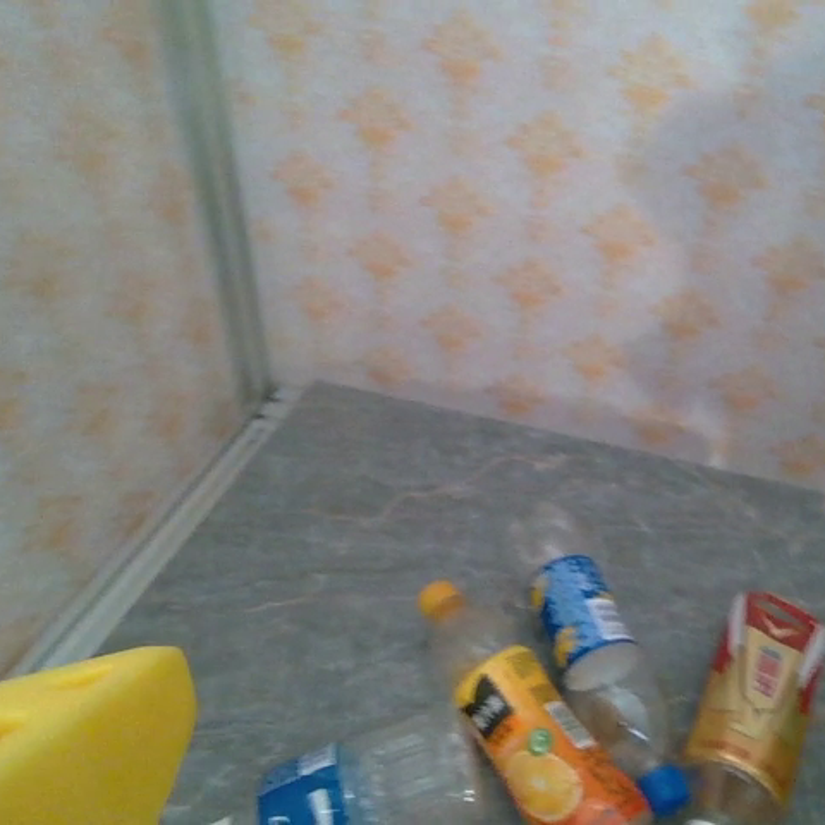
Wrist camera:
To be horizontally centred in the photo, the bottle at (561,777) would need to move left.
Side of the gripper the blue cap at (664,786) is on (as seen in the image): right
